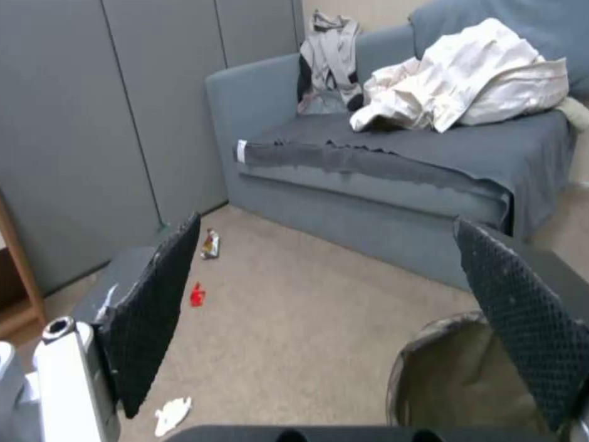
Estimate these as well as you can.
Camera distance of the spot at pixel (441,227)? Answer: It's 84.5 cm away.
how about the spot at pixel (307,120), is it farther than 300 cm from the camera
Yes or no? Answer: no
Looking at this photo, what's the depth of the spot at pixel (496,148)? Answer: Depth: 78.5 cm.
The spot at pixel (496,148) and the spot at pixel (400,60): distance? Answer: About 73.1 cm.
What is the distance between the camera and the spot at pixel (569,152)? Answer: 97.1 cm, roughly.
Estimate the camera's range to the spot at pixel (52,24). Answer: Estimated at 126.5 cm.
